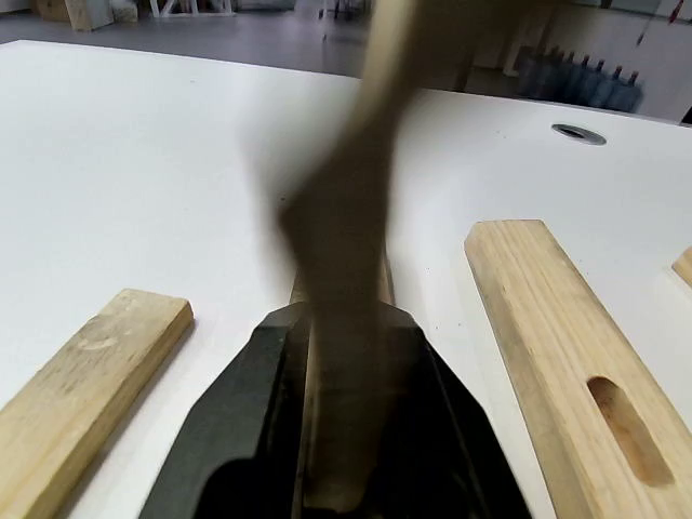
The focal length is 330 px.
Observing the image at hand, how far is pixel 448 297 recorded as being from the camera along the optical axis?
14.8 centimetres

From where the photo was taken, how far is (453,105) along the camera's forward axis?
0.385 m

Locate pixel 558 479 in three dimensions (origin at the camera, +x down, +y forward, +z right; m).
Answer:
(0.052, 0.086, 0.056)

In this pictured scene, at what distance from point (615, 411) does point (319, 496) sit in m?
0.088

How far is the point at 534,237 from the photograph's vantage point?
0.491ft

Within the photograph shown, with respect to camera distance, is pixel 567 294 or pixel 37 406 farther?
pixel 567 294

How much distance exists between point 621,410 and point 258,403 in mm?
101

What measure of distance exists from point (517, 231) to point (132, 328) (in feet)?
0.527

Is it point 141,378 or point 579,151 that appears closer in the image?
point 141,378

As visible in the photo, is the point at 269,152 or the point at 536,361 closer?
the point at 536,361

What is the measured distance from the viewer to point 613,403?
9.6 centimetres

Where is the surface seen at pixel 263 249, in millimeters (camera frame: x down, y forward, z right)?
(-17, 160, -40)

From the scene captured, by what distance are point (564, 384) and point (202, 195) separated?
0.625 ft

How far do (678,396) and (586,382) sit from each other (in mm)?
63

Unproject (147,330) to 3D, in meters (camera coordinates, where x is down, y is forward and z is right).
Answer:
(0.015, 0.108, -0.065)

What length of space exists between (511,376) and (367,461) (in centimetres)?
7.2

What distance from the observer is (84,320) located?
0.120 m

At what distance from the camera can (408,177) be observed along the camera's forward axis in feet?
0.769

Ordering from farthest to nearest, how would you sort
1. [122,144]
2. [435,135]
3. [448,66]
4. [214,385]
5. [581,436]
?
[435,135], [122,144], [448,66], [581,436], [214,385]

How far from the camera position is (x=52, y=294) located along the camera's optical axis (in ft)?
0.417

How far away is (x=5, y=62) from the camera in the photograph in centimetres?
33.6

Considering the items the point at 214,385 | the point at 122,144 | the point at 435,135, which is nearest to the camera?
the point at 214,385

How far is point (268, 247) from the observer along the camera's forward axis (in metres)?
0.161
